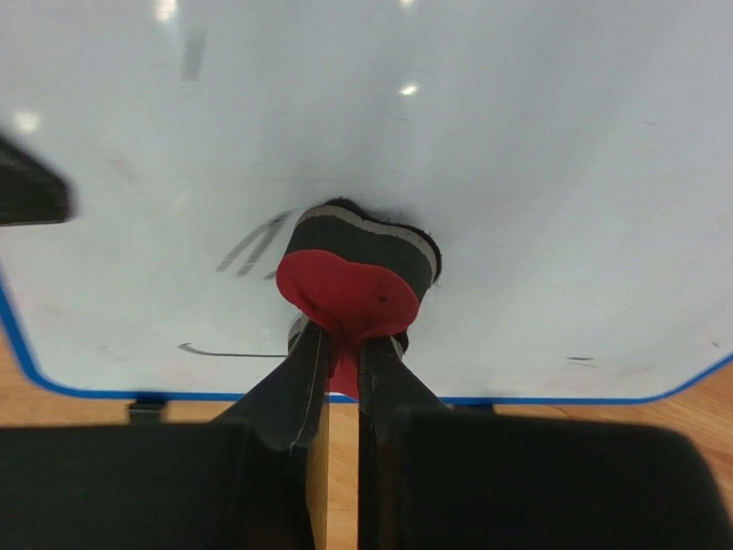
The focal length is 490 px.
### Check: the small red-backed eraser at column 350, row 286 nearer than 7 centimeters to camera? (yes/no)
No

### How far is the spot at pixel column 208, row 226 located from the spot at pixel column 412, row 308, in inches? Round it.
2 inches

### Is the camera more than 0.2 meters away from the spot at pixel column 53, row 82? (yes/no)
No

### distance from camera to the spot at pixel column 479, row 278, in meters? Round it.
0.16 meters

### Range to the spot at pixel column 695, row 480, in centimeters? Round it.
3 centimeters

